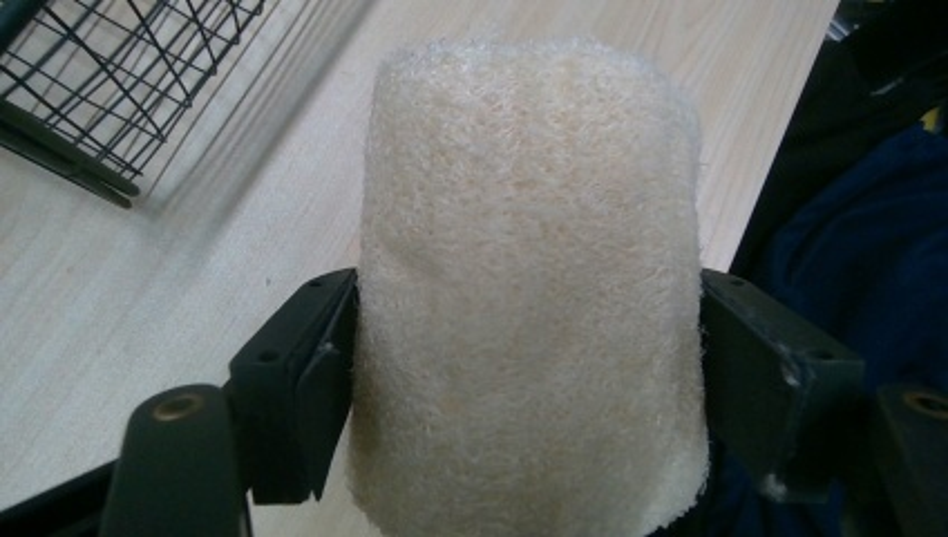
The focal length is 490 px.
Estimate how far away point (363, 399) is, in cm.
8.3
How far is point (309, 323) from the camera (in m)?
0.075
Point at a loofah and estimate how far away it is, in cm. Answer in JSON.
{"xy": [533, 291], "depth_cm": 7.2}
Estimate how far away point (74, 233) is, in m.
0.143
